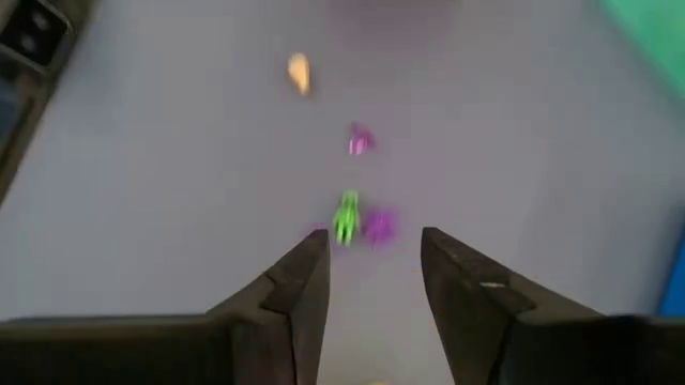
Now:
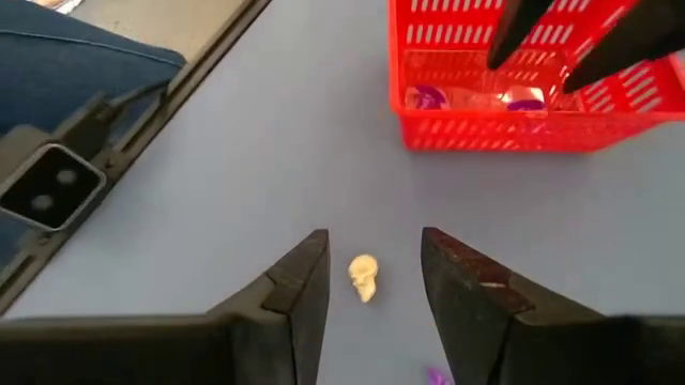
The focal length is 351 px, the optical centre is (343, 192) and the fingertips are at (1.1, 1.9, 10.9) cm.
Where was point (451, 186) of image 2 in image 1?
out of view
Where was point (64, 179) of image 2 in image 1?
[39, 22]
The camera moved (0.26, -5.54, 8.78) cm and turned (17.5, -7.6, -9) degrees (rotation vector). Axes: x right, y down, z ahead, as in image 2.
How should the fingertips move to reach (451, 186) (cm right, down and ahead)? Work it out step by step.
In image 1: out of view, so can't triangulate
Estimated depth ≈ 22.2 cm
Right of the camera = (x - centre x) * depth / focal length = (451 - 343) * 22.2 / 351 = 6.8 cm
Down from the camera = (y - centre y) * depth / focal length = (186 - 192) * 22.2 / 351 = -0.4 cm
From the fingertips = (right, down, depth) - fingertips = (6.8, -0.4, 22.2) - (1.1, 1.9, 10.9) = (5.7, -2.3, 11.3) cm
Between the fingers? no
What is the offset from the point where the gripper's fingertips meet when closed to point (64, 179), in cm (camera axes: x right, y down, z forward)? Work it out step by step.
In image 1: (39, 22)
Lens distortion: small
With the camera's turn undone = (39, 22) rotated by (-17.5, 7.6, 9) degrees = (153, 116)
Shift in x = 153 - 64 = 89 px
Pixels from centre = 153 - 343 = -190 px
Depth = (focal length * move right - pixels from centre * move ahead) / shift = (351 * 0.26 - (-190) * 8.78) / 89 = (91.26 - (-1668.2)) / 89 = 1759.46 / 89 = 19.8 cm
Right of the camera ≈ -15.9 cm
Down from the camera ≈ -0.8 cm
From the fingertips = (right, down, depth) - fingertips = (-15.9, -0.8, 19.8) - (1.1, 1.9, 10.9) = (-17.0, -2.7, 8.9) cm
Between the fingers? no
